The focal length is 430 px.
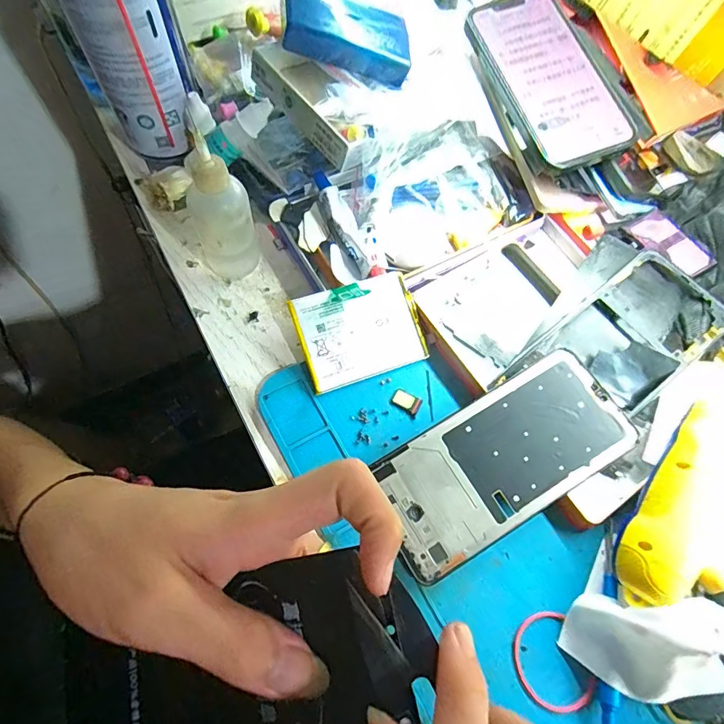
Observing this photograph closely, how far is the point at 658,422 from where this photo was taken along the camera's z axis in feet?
0.876

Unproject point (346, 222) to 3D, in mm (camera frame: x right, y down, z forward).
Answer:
(-11, -97, 301)

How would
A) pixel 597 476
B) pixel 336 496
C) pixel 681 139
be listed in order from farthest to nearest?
pixel 681 139, pixel 597 476, pixel 336 496

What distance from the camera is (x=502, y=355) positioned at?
0.294 meters

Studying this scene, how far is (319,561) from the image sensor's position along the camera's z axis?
6.74 inches

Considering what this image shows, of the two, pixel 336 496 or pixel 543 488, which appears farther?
pixel 543 488

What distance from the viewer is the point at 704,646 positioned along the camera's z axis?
0.628 ft

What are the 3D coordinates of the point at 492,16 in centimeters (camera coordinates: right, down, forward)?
(9.7, -25.6, 32.0)

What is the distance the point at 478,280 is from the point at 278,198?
0.515ft

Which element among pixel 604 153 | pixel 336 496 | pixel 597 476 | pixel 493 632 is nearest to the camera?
pixel 336 496

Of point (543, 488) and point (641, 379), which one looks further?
point (641, 379)

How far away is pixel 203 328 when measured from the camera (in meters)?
0.289

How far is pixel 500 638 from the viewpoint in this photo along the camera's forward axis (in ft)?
0.736

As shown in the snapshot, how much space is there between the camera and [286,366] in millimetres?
281

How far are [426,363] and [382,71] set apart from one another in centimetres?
21.5

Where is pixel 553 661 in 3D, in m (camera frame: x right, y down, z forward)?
(0.100, 0.156, 0.225)

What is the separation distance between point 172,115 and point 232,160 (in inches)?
2.04

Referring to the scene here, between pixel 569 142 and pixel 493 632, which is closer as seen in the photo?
pixel 493 632

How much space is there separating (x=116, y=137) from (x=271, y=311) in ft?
0.691

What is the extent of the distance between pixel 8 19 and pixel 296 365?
0.434 m

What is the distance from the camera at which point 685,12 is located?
0.629ft

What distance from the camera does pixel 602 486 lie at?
25.9cm

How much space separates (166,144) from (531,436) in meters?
0.339
